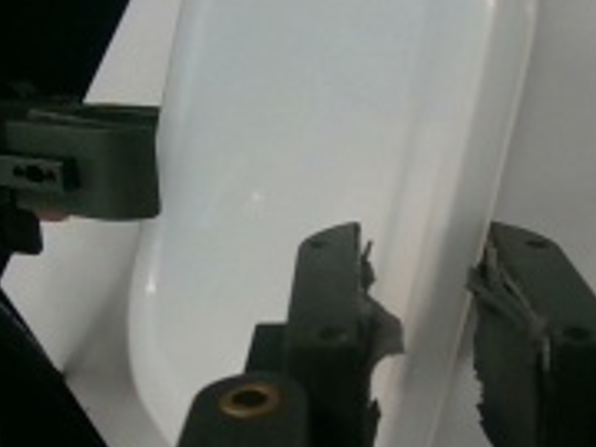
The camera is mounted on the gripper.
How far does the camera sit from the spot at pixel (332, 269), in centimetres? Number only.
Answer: 8.7
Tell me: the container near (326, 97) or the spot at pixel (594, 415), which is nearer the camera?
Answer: spot at pixel (594, 415)
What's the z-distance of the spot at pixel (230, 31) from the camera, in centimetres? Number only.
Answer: 16.9
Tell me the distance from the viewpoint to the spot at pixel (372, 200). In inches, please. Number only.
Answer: 4.3
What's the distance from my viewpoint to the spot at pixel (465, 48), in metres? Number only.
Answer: 0.093
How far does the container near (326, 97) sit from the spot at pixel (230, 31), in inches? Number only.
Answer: 1.9
